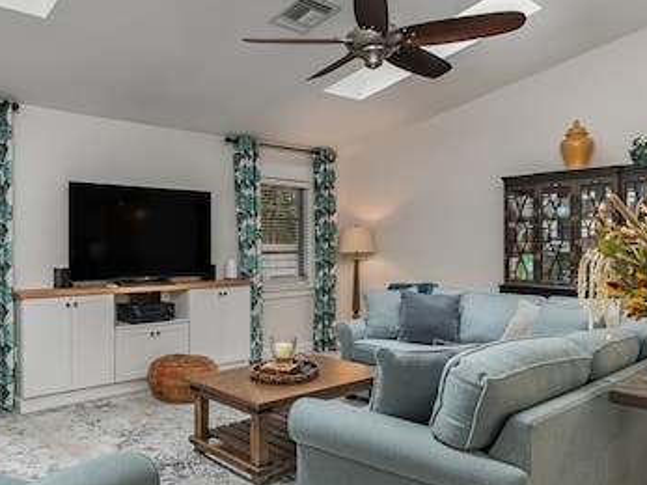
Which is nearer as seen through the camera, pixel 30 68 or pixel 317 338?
pixel 30 68

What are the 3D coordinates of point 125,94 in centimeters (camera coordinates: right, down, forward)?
(-164, -123, 436)

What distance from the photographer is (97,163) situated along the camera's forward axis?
4.65 m

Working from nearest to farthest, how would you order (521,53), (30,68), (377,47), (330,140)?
(377,47), (30,68), (521,53), (330,140)

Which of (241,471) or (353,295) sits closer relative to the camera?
(241,471)

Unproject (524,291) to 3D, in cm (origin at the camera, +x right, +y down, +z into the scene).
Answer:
(172, 44, 530)

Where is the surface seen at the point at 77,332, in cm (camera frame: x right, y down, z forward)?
(-200, 74, 420)

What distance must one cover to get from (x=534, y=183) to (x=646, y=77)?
1.14m

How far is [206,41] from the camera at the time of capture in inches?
153

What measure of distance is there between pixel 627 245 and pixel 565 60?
391cm

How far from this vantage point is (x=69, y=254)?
14.1ft

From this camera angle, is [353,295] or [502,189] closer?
[502,189]

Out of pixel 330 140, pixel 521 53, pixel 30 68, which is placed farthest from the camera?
pixel 330 140

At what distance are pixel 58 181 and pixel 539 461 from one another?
4.04m

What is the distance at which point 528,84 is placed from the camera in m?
5.67

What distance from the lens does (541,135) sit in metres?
5.59

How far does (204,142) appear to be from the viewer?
5.54 m

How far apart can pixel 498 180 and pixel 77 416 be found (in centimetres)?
443

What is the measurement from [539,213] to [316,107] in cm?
221

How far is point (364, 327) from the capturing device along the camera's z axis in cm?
493

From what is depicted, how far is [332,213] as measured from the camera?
22.1 feet

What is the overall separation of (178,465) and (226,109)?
10.6ft

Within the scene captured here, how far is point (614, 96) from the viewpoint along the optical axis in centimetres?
522
